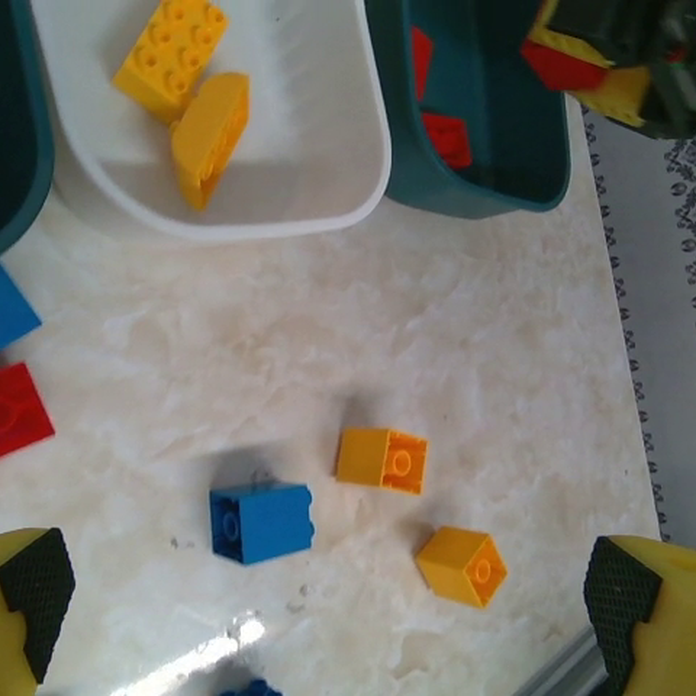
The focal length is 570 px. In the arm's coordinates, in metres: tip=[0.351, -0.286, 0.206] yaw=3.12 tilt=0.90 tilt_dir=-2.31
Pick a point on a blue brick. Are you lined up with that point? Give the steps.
Blue brick: at (261, 522)
Where the gripper would land if lowered vertically: (42, 493)
Offset right in the image: about 0.088 m
Offset up in the image: about -0.014 m
Image right, in the arm's axes = (cos(yaw), sin(yaw)) = (cos(3.12), sin(3.12)) = (-1.000, 0.022)
Image up, in the arm's axes = (-sin(yaw), cos(yaw)) = (-0.022, -1.000)
Move = offset right * image right + offset up * image up = 0.088 * (-1.000, 0.022) + (-0.014) * (-0.022, -1.000) = (-0.088, 0.016) m
New position = tip + move = (0.351, -0.286) + (-0.088, 0.016) = (0.263, -0.270) m
Distance to move = sqrt((-0.088)^2 + 0.016^2) = 0.089 m
Lined up (within 0.02 m)? 0.089 >= 0.02, so no
